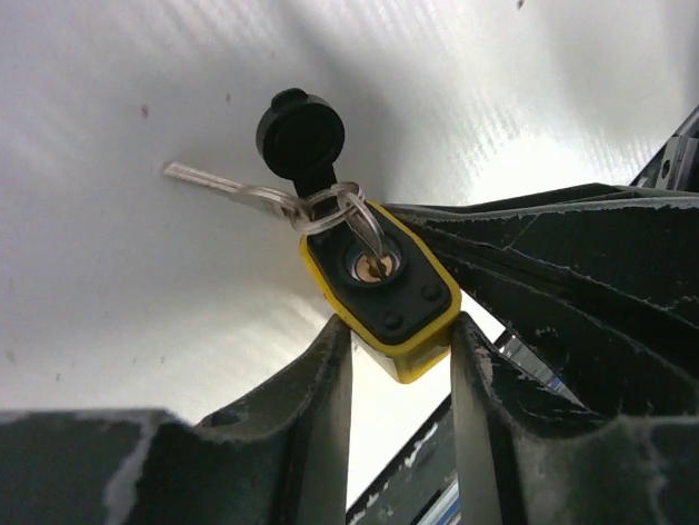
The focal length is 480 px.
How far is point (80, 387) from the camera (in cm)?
13.2
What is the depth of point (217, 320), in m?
0.148
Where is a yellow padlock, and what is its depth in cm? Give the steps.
Location: (398, 308)
Endpoints: (344, 321), (429, 251)
Apparent size = √((429 - 344)² + (321 - 251)²) = 110 px
Physical size ≈ 2.9 cm
Distance from the camera = focal length · physical size / apparent size = 480 · 2.9 / 110 = 12.7 cm
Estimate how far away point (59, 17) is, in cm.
10.2
